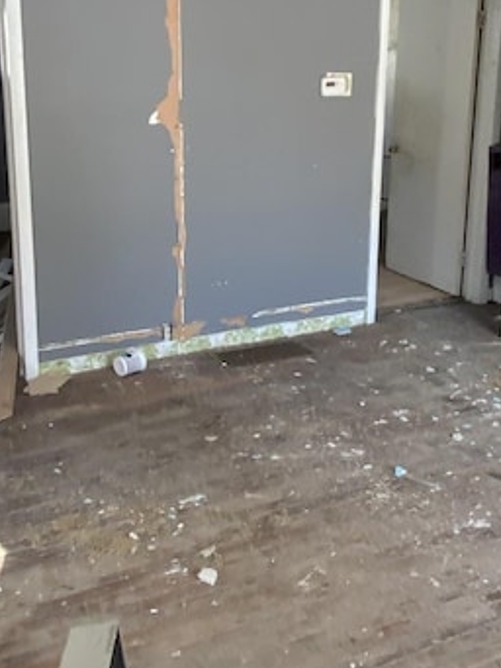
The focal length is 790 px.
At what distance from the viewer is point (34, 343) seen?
151 inches

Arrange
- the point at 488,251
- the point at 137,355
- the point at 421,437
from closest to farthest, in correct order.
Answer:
1. the point at 421,437
2. the point at 137,355
3. the point at 488,251

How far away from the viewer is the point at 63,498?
9.50ft

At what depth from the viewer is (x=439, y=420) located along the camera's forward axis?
348cm

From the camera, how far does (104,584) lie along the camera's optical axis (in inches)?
96.1

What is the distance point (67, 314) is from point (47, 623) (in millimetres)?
1854

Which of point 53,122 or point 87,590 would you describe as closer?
point 87,590

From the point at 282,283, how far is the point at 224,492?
1684 millimetres

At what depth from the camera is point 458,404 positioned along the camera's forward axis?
362cm

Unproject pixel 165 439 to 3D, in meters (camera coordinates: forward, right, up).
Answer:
(3.31, -0.35, -0.42)

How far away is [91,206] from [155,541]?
1.75 m

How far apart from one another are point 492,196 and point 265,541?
2970 millimetres

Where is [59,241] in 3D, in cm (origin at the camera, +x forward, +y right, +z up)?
(373, -90, 45)

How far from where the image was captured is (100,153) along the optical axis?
3.70 metres

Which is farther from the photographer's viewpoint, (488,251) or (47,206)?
(488,251)

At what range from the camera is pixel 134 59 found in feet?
11.9

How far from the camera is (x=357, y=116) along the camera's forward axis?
425cm

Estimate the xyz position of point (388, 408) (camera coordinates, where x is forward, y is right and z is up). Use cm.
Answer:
(359, 62, -32)

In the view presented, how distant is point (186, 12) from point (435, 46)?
1.97m

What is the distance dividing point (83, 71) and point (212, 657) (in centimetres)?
256

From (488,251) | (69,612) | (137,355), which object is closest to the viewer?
(69,612)

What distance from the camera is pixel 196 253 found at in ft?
13.3

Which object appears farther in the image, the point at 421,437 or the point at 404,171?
the point at 404,171
